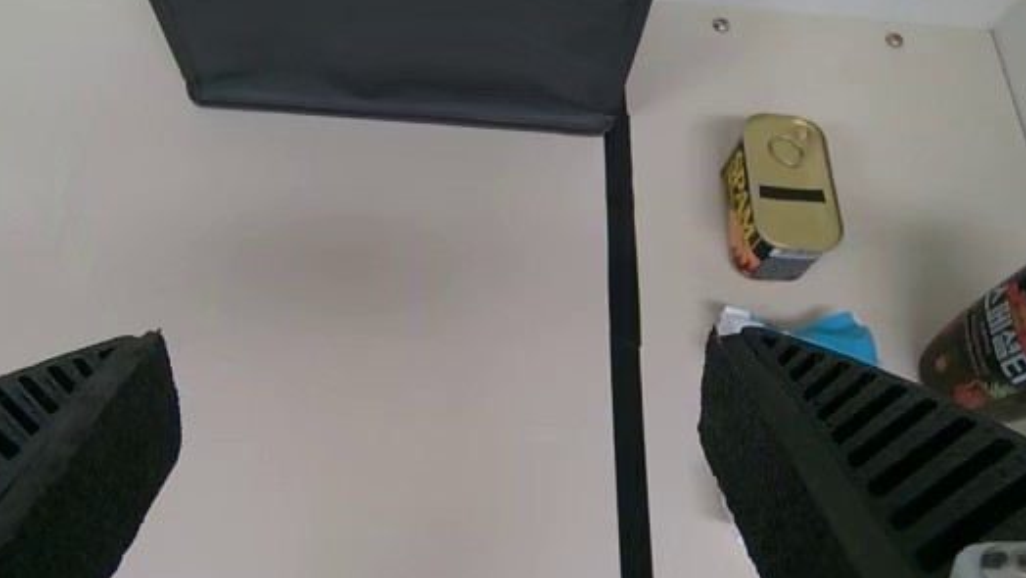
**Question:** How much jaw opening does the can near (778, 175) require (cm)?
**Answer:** 6.5 cm

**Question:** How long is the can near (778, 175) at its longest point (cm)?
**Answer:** 10.9 cm

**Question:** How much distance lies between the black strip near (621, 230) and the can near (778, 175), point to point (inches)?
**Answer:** 4.1 in

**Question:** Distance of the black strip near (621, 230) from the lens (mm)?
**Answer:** 507 mm

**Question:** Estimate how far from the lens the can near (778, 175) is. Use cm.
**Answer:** 48.2 cm

